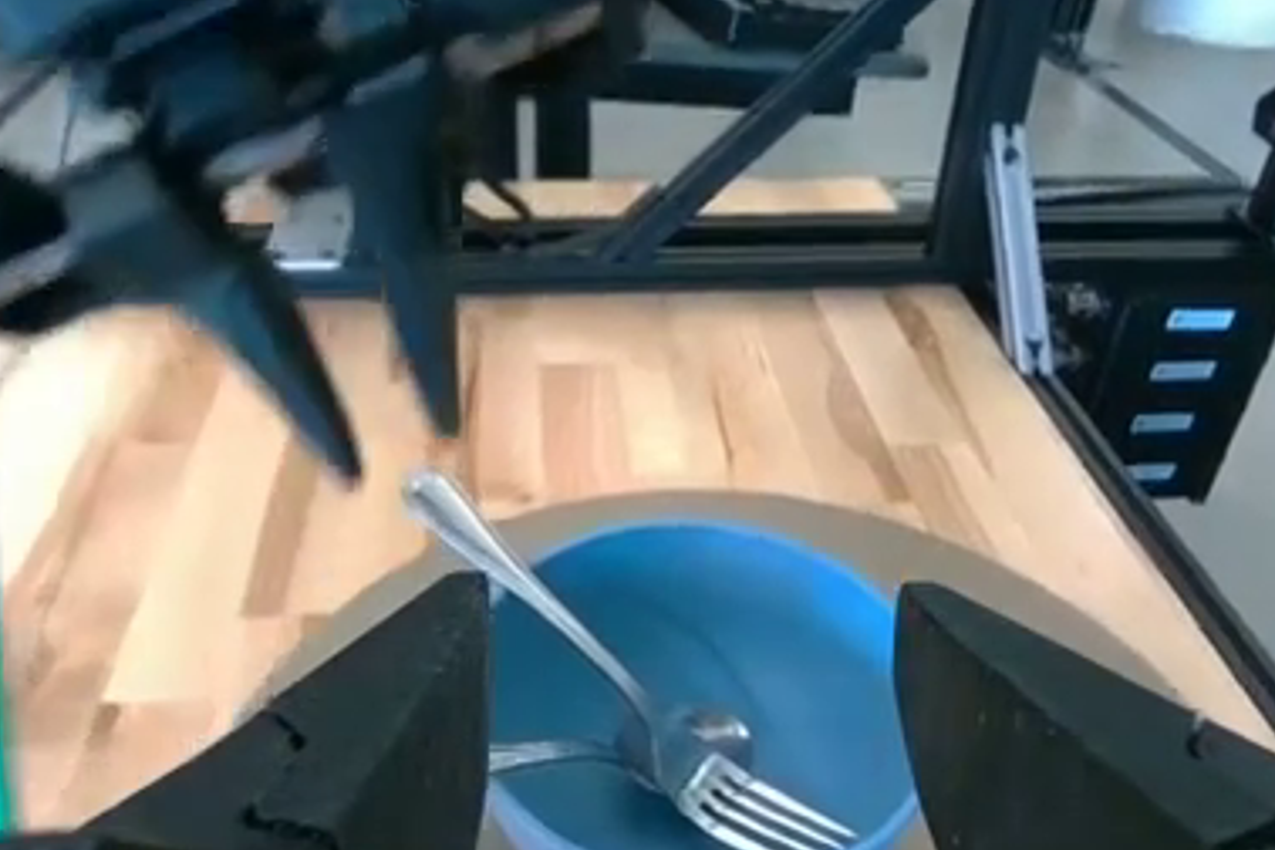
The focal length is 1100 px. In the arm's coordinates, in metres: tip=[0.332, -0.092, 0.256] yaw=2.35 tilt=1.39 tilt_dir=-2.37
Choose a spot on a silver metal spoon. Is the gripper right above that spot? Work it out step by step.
Silver metal spoon: at (710, 733)
Going straight down, the gripper lands: below the picture
Offset right in the picture ≈ 0.038 m
Offset up in the picture ≈ 0.200 m
Picture right, in the arm's axes = (cos(yaw), sin(yaw)) = (cos(2.35), sin(2.35)) = (-0.703, 0.711)
Picture up, in the arm's axes = (-sin(yaw), cos(yaw)) = (-0.711, -0.703)
Move = offset right × picture right + offset up × picture up = 0.038 × (-0.703, 0.711) + 0.200 × (-0.711, -0.703) = (-0.169, -0.114) m
Goal = tip + move = (0.332, -0.092) + (-0.169, -0.114) = (0.163, -0.206) m
Length of the move = √((-0.169)² + (-0.114)²) = 0.204 m
Lined up (within 0.02 m)? 0.204 ≥ 0.02, so no
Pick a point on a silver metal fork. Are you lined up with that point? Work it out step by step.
Silver metal fork: at (774, 811)
Going straight down, the gripper lands: below the picture
Offset right in the picture ≈ 0.056 m
Offset up in the picture ≈ 0.168 m
Picture right, in the arm's axes = (cos(yaw), sin(yaw)) = (cos(2.35), sin(2.35)) = (-0.703, 0.711)
Picture up, in the arm's axes = (-sin(yaw), cos(yaw)) = (-0.711, -0.703)
Move = offset right × picture right + offset up × picture up = 0.056 × (-0.703, 0.711) + 0.168 × (-0.711, -0.703) = (-0.159, -0.078) m
Goal = tip + move = (0.332, -0.092) + (-0.159, -0.078) = (0.173, -0.170) m
Length of the move = √((-0.159)² + (-0.078)²) = 0.177 m
Lined up (within 0.02 m)? 0.177 ≥ 0.02, so no
